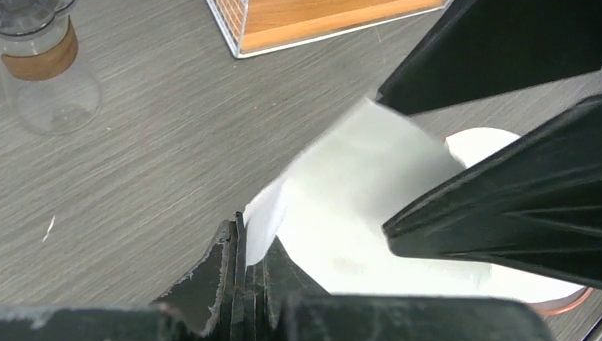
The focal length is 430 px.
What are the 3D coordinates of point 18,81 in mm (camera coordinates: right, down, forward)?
(-237, -75, 340)

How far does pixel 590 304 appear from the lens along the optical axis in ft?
1.508

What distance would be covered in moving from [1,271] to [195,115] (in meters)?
0.229

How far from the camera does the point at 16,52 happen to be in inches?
12.02

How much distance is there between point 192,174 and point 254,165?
6.3 centimetres

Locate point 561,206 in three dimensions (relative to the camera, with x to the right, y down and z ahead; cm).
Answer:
(6.2, 0.9, 11.0)

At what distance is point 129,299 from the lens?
354 millimetres

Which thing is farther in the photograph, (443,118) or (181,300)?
(443,118)

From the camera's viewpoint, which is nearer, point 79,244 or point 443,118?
point 79,244

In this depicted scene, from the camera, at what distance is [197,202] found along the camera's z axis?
40.6cm

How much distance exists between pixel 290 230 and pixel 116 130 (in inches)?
13.01

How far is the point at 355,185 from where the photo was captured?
0.480 feet

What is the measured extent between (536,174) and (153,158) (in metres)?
0.371

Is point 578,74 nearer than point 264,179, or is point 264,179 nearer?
point 578,74

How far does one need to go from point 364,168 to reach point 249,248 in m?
0.050

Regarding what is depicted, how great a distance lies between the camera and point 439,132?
0.512m

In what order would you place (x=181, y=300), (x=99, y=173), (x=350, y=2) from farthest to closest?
(x=350, y=2), (x=99, y=173), (x=181, y=300)

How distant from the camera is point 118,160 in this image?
405 millimetres

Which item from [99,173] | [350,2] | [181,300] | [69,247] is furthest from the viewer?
[350,2]

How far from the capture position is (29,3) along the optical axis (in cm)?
28.5

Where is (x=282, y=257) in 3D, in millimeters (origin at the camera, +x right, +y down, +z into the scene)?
(-5, 21, 106)

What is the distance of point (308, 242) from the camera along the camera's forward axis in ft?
0.498
